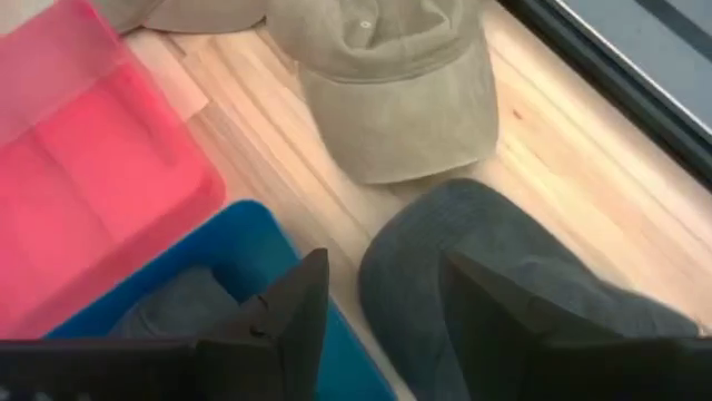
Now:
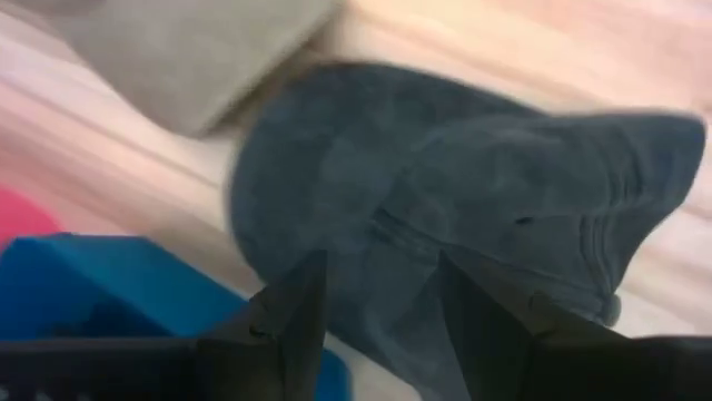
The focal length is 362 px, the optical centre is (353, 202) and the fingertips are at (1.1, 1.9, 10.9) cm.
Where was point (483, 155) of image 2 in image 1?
[564, 285]
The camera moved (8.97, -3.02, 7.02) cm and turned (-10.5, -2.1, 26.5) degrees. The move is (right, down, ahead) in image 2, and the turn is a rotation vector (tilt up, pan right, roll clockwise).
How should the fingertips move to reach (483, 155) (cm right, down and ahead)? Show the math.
Same point in image 1: (564, 285)
Lens distortion: small
Corrected for the turn = (564, 285) rotated by (10.5, 2.1, -26.5) degrees = (582, 113)
Disparity in x = 582 - 483 = 99 px
Pixels from centre = 582 - 353 = 229 px
Depth = (focal length * move right - pixels from centre * move ahead) / disparity = (362 * 8.97 - 229 * 7.02) / 99 = (3247.14 - 1607.58) / 99 = 1639.56 / 99 = 16.6 cm
Right of the camera = (x - centre x) * depth / focal length = (483 - 353) * 16.6 / 362 = 6.0 cm
Down from the camera = (y - centre y) * depth / focal length = (155 - 202) * 16.6 / 362 = -2.2 cm
Offset = (right, down, depth) - fingertips = (6.0, -2.2, 16.6) - (1.1, 1.9, 10.9) = (4.9, -4.1, 5.7) cm
If I closed now, would that point be between the fingertips? no
